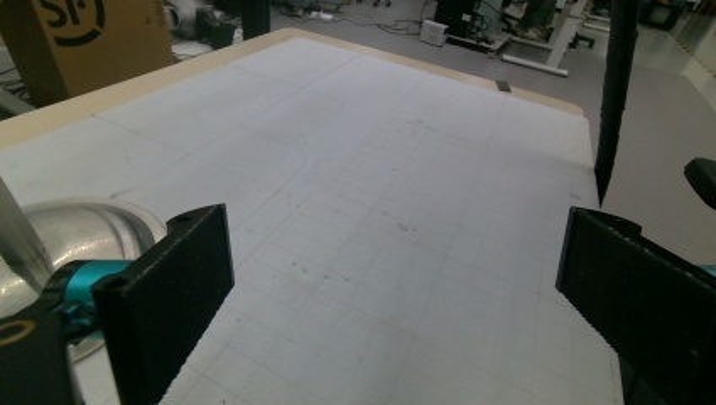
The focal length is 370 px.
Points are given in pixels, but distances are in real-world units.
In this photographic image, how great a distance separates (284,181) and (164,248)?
10.54 inches

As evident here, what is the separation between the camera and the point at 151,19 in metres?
1.468

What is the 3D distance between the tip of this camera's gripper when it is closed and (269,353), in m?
0.138

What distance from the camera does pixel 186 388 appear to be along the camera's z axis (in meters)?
0.188

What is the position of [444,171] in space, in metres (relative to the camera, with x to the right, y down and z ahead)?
(0.090, -0.033, 0.381)

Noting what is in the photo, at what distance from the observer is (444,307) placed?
9.77 inches

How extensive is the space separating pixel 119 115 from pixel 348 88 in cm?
27.9

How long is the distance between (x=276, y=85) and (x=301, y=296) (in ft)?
1.113

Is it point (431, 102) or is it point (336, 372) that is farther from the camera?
point (431, 102)

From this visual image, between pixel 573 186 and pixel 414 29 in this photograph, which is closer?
pixel 573 186

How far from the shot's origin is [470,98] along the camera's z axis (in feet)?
1.790

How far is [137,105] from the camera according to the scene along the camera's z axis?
1.331 feet

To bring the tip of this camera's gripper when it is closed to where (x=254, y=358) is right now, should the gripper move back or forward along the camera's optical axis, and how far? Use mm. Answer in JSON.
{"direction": "forward", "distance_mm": 92}

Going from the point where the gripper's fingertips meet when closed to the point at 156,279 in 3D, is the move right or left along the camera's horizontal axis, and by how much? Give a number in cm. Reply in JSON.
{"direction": "left", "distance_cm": 4.5}

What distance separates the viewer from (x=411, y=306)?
24.6 centimetres

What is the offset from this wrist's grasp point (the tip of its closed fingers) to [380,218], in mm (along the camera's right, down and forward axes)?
(9, 6, 197)

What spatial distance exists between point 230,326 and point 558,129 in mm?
484

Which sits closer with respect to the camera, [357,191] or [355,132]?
[357,191]

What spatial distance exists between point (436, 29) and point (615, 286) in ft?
10.192

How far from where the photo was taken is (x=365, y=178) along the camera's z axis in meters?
0.353

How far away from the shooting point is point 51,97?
1347 mm

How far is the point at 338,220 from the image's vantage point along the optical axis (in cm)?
30.2

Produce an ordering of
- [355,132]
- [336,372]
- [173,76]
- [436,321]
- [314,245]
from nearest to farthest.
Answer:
[336,372] → [436,321] → [314,245] → [355,132] → [173,76]

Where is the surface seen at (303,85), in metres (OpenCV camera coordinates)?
(-0.076, -0.161, 0.502)

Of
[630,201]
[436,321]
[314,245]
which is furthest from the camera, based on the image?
[630,201]

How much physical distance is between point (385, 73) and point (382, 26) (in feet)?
9.533

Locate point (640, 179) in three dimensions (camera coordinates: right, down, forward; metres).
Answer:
(1.342, -0.109, 1.726)
